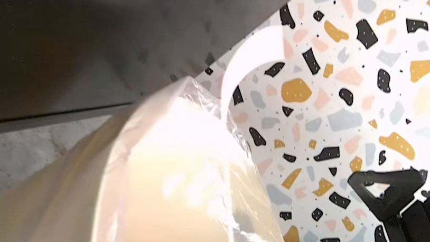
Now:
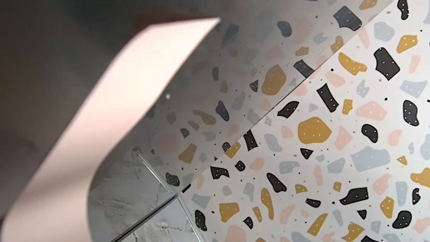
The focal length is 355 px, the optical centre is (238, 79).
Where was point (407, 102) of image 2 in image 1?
[381, 71]
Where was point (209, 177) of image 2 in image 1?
hidden
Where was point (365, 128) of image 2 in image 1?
[343, 91]
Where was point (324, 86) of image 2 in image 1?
[309, 51]
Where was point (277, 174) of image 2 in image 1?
[258, 128]
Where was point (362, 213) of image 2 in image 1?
[333, 170]
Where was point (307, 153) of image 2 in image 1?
[288, 111]
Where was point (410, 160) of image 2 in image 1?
[380, 124]
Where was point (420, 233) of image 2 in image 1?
hidden
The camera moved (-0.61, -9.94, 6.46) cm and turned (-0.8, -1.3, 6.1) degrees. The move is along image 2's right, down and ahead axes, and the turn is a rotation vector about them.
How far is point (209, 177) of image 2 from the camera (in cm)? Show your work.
Match in image 1: hidden, so can't triangulate
Estimated depth ~ 79.5 cm
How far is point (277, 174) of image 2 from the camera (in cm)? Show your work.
Match in image 1: (258, 128)
Lens distortion: small, but non-square pixels can throw off triangulation
Estimated depth ~ 75.4 cm
